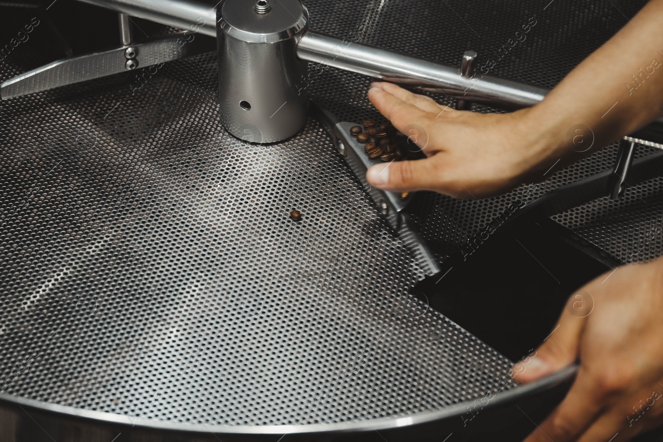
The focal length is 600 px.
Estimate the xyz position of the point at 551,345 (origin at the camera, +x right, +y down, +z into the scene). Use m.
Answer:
(0.21, 0.12, 0.58)

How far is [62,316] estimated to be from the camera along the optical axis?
0.58 m

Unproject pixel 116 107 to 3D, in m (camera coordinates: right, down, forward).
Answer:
(-0.28, -0.15, 0.79)

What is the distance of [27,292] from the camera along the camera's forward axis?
0.60 m

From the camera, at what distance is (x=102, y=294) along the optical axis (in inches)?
23.7

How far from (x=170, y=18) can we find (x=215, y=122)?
0.13 meters

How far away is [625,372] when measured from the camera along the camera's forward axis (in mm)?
545

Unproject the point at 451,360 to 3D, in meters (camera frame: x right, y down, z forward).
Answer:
(0.12, 0.13, 0.58)

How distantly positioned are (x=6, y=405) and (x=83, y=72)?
1.43ft

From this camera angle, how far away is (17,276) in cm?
61

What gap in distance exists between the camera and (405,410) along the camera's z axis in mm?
549

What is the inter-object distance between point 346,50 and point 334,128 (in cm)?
10

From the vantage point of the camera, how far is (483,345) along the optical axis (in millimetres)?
600

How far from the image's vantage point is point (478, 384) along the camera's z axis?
1.87 ft

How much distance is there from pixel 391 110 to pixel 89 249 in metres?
0.37

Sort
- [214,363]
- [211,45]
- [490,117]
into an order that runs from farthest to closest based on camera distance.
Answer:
[211,45] > [490,117] > [214,363]

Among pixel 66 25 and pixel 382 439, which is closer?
pixel 382 439

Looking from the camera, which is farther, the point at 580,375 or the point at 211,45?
the point at 211,45

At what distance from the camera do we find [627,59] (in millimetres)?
682

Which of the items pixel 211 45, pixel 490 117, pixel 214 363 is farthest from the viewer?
pixel 211 45

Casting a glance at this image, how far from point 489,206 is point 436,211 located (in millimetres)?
67

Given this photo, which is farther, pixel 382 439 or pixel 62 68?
pixel 62 68

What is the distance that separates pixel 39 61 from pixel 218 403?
56 centimetres
